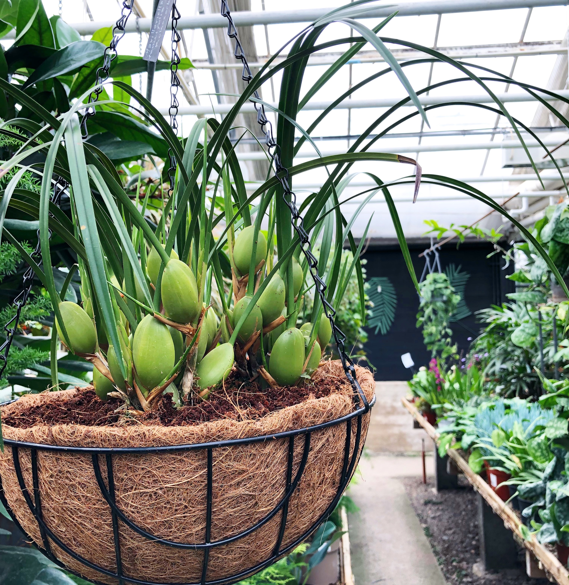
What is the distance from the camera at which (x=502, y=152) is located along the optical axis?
3682 millimetres

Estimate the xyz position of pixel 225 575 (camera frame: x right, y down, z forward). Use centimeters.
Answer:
(-5, 24, 41)

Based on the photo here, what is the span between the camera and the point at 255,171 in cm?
548

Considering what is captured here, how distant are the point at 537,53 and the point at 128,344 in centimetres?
507

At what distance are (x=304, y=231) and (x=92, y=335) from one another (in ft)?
0.71

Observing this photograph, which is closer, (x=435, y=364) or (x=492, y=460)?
(x=492, y=460)

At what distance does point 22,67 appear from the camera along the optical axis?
2.91 ft

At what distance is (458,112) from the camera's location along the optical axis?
5.18m

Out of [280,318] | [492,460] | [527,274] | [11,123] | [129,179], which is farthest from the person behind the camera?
[527,274]

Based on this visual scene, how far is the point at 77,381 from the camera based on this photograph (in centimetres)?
82

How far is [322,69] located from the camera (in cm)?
517

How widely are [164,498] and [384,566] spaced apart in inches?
106

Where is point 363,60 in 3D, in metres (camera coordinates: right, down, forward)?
(0.67, -1.99, 4.10)

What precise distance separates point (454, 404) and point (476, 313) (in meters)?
1.35

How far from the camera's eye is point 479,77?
399 mm

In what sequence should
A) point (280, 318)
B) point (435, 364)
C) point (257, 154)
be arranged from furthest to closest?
point (435, 364) → point (257, 154) → point (280, 318)

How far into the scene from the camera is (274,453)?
376 millimetres

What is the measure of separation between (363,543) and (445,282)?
9.20ft

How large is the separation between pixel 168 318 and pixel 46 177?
14 cm

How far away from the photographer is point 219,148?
0.42m

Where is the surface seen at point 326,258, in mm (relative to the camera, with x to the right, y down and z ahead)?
(48, -40, 555)

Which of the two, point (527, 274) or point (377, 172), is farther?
point (377, 172)
